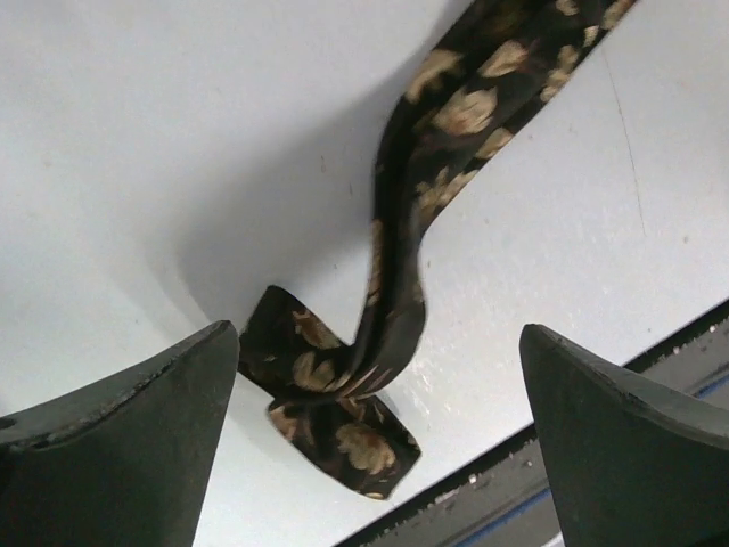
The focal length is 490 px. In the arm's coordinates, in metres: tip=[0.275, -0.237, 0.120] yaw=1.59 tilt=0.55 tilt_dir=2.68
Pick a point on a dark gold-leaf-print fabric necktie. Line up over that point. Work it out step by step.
Dark gold-leaf-print fabric necktie: at (499, 65)
Where the gripper would land: (317, 225)
Offset right in the picture ≈ 0.083 m
Offset up in the picture ≈ 0.076 m
Picture right, in the arm's axes = (cos(yaw), sin(yaw)) = (cos(1.59), sin(1.59)) = (-0.019, 1.000)
Picture up, in the arm's axes = (-sin(yaw), cos(yaw)) = (-1.000, -0.019)
Move = offset right * picture right + offset up * picture up = 0.083 * (-0.019, 1.000) + 0.076 * (-1.000, -0.019) = (-0.078, 0.082) m
New position = tip + move = (0.275, -0.237) + (-0.078, 0.082) = (0.197, -0.155) m
Length of the move = sqrt((-0.078)^2 + 0.082^2) = 0.113 m
Already lined up (within 0.02 m)? 0.113 >= 0.02, so no
